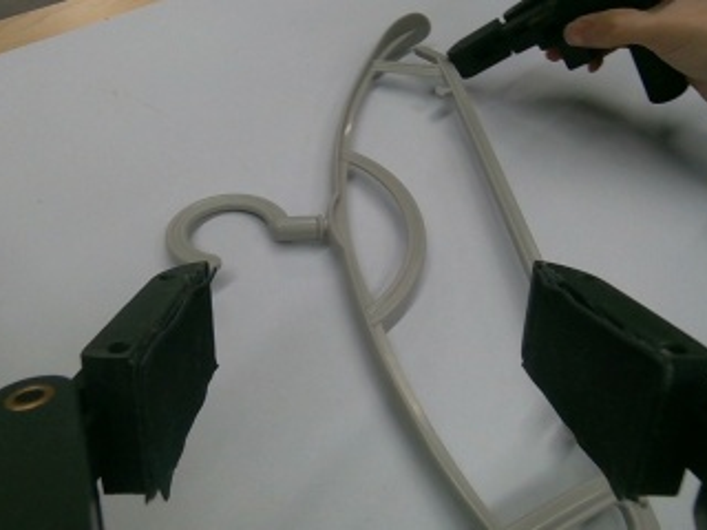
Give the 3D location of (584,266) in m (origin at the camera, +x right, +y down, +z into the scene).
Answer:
(0.125, 0.001, 0.270)

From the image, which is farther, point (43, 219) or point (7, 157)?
point (7, 157)

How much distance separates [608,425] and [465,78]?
1.044ft

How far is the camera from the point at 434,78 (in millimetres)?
370

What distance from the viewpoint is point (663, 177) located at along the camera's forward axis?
32.3 cm

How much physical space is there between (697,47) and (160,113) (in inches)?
12.76

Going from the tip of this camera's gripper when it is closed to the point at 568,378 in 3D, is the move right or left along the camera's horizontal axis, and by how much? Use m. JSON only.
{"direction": "right", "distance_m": 0.037}

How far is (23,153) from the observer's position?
27.6 centimetres

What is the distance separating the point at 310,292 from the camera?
0.239 metres

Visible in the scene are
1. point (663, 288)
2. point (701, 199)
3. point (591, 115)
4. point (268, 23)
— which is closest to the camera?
point (663, 288)

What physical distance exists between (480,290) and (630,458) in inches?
7.01

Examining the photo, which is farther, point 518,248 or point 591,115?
point 591,115

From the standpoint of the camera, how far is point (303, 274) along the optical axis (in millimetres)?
246

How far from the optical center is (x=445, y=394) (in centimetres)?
21.4

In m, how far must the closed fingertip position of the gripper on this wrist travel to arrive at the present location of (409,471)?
0.110

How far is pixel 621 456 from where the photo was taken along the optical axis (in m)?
0.077

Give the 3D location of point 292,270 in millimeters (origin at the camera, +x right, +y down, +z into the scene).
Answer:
(-32, 3, 246)

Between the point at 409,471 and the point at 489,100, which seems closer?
the point at 409,471

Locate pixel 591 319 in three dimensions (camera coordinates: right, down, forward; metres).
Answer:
(0.039, 0.009, 0.082)

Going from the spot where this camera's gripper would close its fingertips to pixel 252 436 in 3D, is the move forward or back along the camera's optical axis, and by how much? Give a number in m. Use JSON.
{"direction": "forward", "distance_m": 0.079}

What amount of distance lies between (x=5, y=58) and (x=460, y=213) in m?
0.346

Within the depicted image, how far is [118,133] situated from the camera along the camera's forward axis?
296 mm

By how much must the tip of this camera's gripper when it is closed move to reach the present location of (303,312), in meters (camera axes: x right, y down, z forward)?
(-0.026, 0.016, 0.118)

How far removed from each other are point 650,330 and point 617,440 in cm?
1.8

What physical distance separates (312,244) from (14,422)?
20.4 cm

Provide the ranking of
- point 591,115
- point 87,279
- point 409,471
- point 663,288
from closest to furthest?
point 409,471 → point 87,279 → point 663,288 → point 591,115

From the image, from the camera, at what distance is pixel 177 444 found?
78mm
